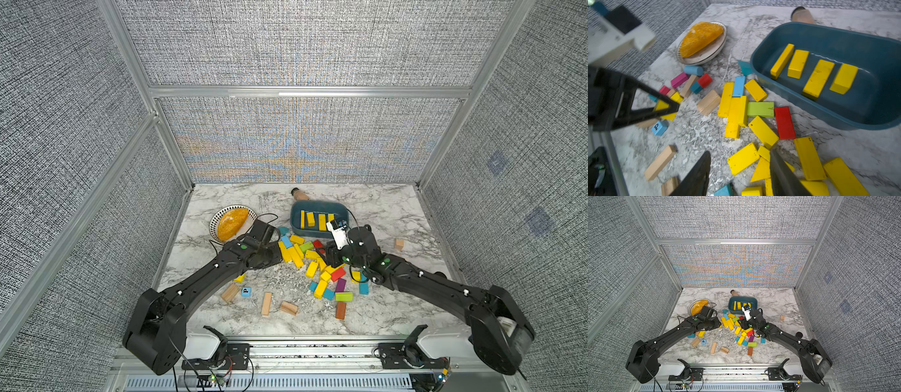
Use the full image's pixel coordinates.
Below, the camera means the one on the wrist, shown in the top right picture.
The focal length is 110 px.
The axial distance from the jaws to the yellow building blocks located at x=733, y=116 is 14.8cm.
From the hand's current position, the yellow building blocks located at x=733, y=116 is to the left.
